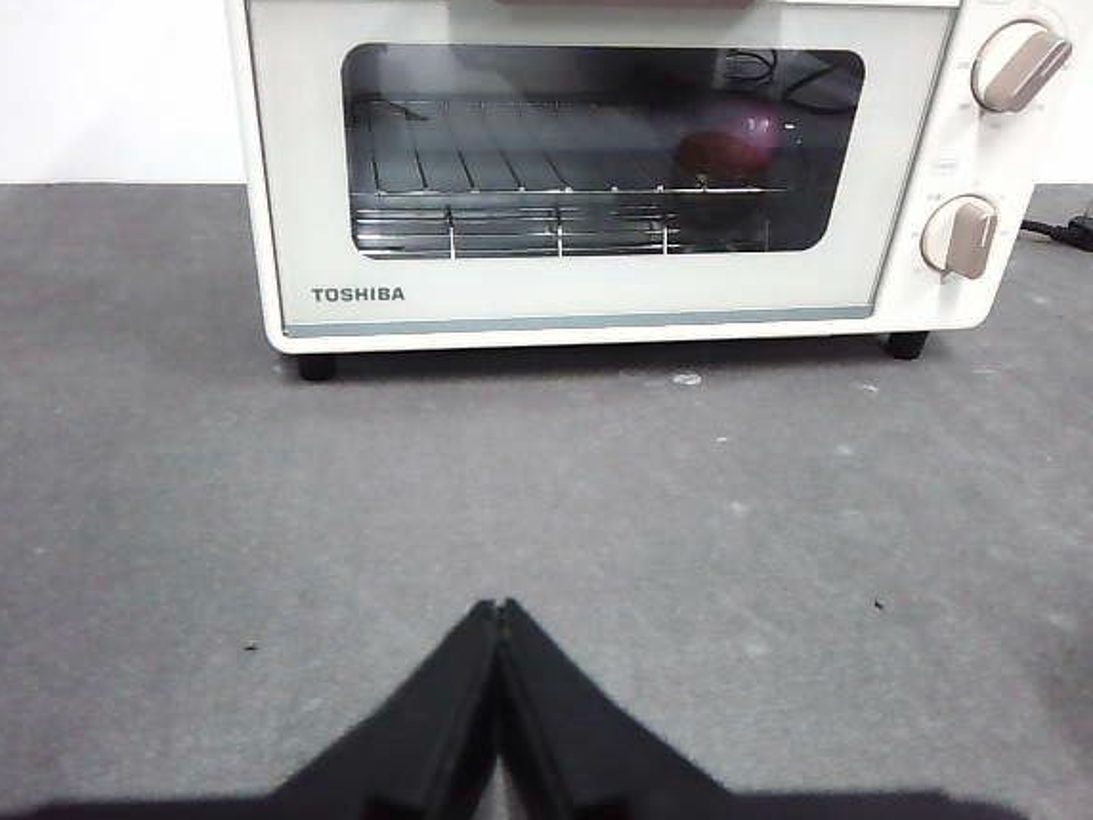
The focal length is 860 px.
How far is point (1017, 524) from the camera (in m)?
0.356
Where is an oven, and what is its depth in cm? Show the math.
Position in the image: (832, 148)
Opposite edges: (249, 174), (1030, 174)
Apparent size = 1030 - 249 = 781 px
Actual size ≈ 35.0 cm
Distance = focal length · actual size / apparent size = 860 · 35.0 / 781 = 38.5 cm
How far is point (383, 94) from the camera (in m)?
0.347
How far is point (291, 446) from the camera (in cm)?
38.6
